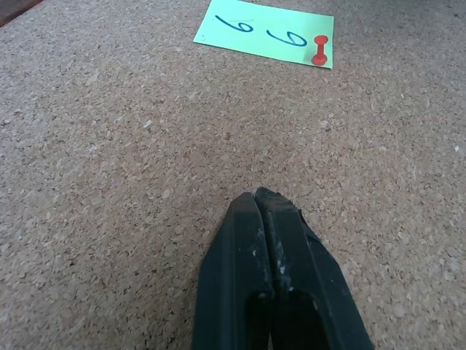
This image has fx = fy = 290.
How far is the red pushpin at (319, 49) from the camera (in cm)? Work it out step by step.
Physical span: about 1.5 cm
Edges: (319, 66), (320, 35)
Span in the image = sqrt((320 - 319)^2 + (66 - 35)^2) = 31 px
Depth = focal length * physical span / span in the image = 290 * 1.5 / 31 = 14.0 cm
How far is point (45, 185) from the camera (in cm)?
10.7
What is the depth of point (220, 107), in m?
0.131
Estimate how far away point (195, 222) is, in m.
0.102
